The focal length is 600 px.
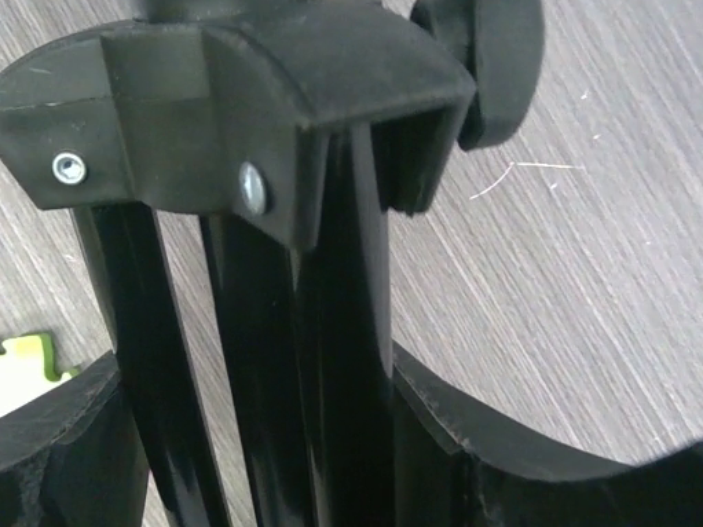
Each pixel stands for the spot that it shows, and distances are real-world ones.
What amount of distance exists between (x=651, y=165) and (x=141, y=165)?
298 millimetres

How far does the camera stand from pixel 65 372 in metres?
0.224

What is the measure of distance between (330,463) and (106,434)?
3.8 cm

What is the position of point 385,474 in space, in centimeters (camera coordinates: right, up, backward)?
(0.6, -3.7, -10.6)

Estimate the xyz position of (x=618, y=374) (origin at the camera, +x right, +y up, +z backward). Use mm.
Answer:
(126, -54, -301)

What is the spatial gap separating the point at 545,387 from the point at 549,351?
0.055 feet

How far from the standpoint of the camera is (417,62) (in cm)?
7.4

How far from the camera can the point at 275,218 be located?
7.1 cm

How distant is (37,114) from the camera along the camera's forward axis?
0.077 m

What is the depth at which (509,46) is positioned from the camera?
3.27 inches

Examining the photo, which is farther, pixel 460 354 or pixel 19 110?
pixel 460 354

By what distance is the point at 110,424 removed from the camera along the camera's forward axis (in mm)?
96

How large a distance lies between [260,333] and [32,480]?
0.133 ft

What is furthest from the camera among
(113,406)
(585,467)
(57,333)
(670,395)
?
(670,395)

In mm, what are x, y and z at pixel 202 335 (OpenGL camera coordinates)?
(-62, -30, -242)

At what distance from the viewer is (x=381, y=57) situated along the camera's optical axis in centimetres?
7.3

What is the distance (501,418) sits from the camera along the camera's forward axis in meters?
0.095

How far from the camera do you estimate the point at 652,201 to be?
315 millimetres

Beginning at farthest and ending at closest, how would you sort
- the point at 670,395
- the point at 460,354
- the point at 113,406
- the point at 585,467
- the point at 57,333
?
the point at 670,395
the point at 460,354
the point at 57,333
the point at 113,406
the point at 585,467

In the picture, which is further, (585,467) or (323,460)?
(323,460)

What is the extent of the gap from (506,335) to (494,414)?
19.7 cm

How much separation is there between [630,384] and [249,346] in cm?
25.9

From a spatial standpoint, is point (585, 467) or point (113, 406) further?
point (113, 406)
